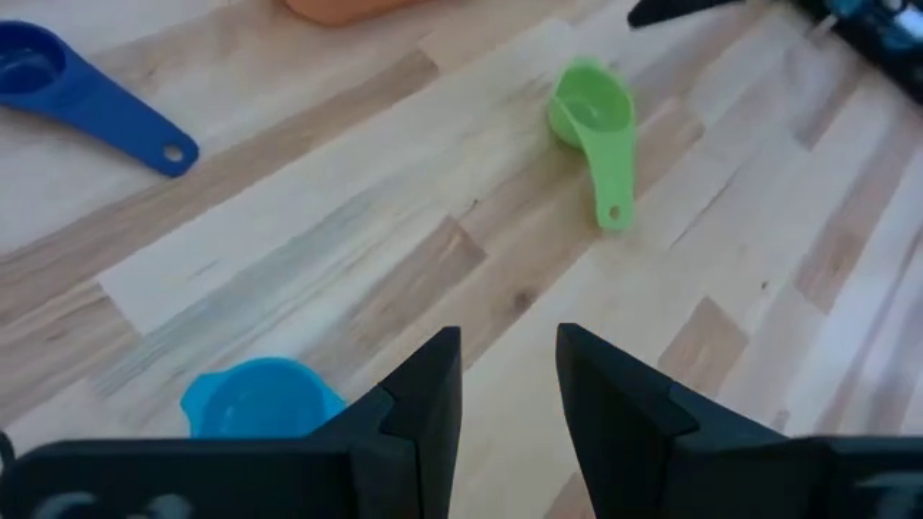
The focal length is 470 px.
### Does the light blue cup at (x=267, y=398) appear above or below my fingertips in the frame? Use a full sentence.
In the frame, the light blue cup at (x=267, y=398) is below the fingertips.

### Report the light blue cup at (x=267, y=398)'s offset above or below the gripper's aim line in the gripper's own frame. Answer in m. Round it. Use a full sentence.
In the gripper frame, the vertical correction needed to align with the light blue cup at (x=267, y=398) is 0.09m down.

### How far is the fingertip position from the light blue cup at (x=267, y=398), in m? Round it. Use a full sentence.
Right now, the light blue cup at (x=267, y=398) is 0.17m from the gripper tips.

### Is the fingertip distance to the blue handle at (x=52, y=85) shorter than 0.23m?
no

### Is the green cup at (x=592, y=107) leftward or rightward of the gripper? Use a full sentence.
Horizontally, the green cup at (x=592, y=107) is offset from the gripper to the right.

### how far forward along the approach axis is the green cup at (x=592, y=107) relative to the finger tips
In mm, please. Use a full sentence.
The forward offset of the green cup at (x=592, y=107) from the gripper's fingertips along the gripper's pointing direction is 314mm.

